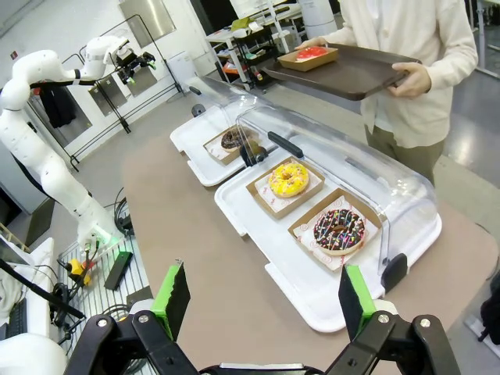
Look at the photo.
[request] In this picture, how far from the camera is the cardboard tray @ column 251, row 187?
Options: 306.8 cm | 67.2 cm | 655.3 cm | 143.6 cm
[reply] 67.2 cm
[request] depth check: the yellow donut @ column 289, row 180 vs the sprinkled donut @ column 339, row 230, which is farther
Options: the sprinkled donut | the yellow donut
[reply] the yellow donut
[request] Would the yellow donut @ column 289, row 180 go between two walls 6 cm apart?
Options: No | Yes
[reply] No
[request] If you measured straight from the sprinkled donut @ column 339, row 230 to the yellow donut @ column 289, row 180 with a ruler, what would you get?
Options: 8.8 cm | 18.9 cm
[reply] 18.9 cm
